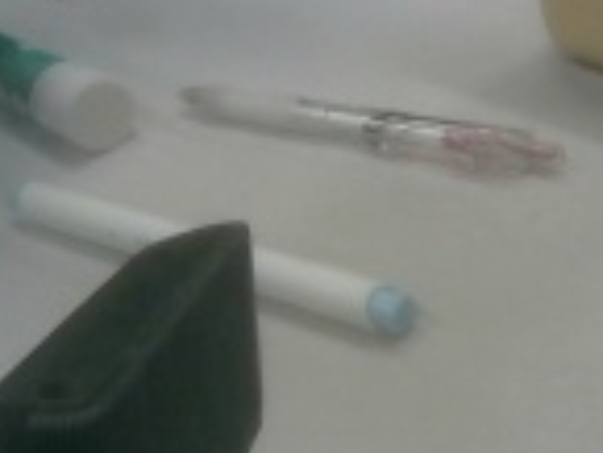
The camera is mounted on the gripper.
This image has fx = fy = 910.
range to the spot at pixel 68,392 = 70mm
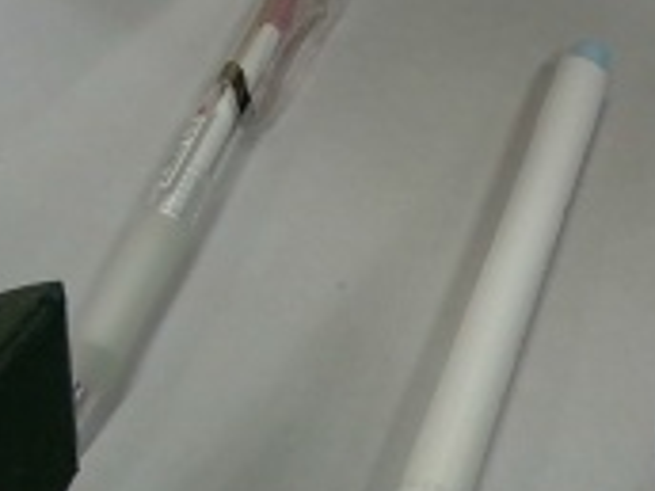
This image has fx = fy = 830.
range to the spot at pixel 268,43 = 200mm
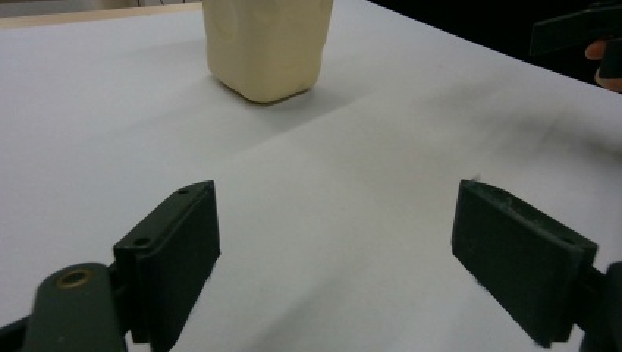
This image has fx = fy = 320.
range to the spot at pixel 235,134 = 239mm
